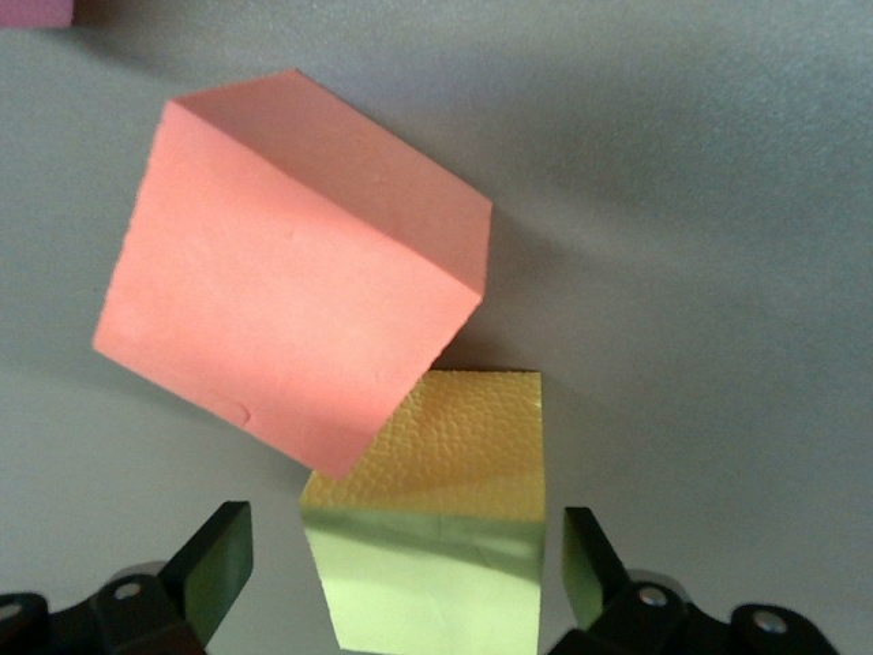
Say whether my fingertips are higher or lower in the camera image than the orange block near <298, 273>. lower
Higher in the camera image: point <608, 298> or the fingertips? point <608, 298>
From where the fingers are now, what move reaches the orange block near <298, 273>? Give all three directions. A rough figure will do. 15 millimeters left, then 79 millimeters up, then 62 millimeters back
